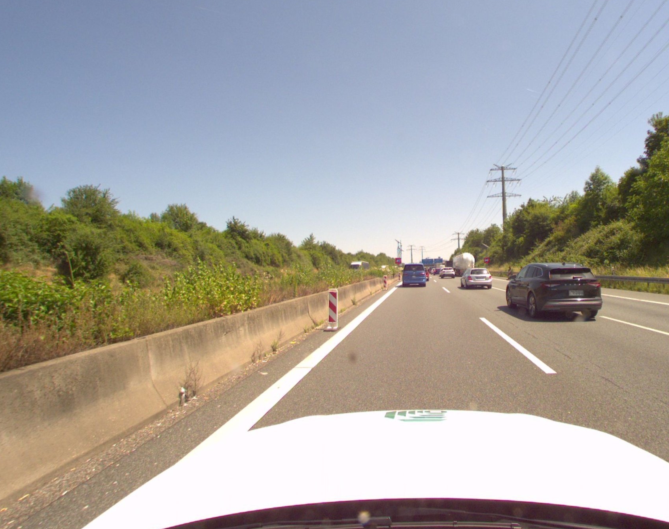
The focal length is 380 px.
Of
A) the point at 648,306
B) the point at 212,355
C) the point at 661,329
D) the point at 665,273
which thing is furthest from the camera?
the point at 665,273

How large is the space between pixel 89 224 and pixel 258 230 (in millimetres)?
38490

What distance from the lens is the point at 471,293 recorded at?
20.4 meters

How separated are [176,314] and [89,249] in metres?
31.1

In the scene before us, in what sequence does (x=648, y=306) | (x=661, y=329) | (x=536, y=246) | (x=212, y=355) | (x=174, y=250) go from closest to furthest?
1. (x=212, y=355)
2. (x=661, y=329)
3. (x=648, y=306)
4. (x=174, y=250)
5. (x=536, y=246)

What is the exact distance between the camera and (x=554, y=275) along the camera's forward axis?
9.37 meters

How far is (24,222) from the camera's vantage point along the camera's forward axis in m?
33.7

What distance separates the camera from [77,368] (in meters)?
3.83

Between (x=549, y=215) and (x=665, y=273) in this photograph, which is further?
(x=549, y=215)

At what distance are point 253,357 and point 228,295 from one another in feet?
3.58

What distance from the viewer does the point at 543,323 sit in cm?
911

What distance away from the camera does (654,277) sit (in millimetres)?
17631

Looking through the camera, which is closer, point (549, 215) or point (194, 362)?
point (194, 362)

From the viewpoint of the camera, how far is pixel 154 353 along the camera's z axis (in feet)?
15.6

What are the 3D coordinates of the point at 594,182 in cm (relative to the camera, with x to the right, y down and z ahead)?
(3252, -1016, 4258)

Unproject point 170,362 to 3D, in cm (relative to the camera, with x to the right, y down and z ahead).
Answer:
(-184, 113, 498)

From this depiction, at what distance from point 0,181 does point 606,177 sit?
2470 inches

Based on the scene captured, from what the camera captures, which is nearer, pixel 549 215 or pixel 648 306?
pixel 648 306

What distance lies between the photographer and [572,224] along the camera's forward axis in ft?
147

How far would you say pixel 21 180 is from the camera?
4280 cm

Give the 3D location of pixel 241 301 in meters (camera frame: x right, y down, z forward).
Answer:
(-1.45, 0.61, 6.78)

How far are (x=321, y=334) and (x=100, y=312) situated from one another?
5.21 metres

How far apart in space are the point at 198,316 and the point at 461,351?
4.30m
